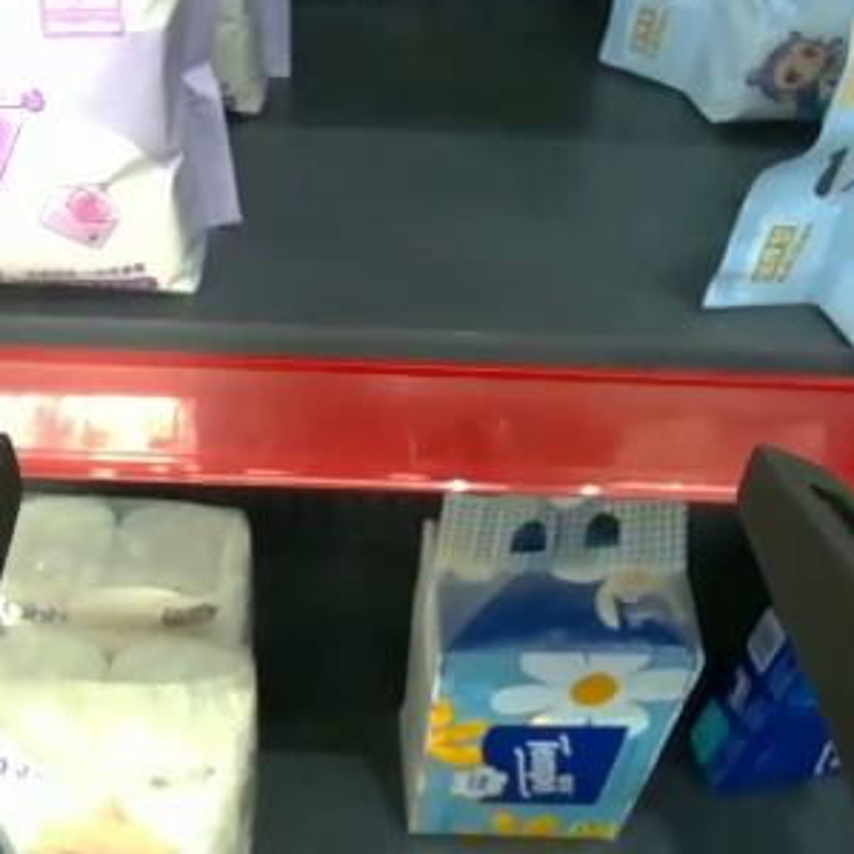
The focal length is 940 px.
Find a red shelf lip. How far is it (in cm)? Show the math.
Pixel: (141, 415)
Opposite edges: (314, 485), (319, 362)
Span in the image = √((319 − 314)² + (485 − 362)²) = 123 px
Real span ≈ 3.8 cm
Distance = focal length × real span ÷ span in the image = 940 × 3.8 ÷ 123 = 29.0 cm
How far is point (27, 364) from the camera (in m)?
0.290
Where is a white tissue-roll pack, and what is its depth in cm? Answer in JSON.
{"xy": [104, 732], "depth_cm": 50.9}
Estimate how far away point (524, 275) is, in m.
0.313
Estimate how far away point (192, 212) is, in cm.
30.1
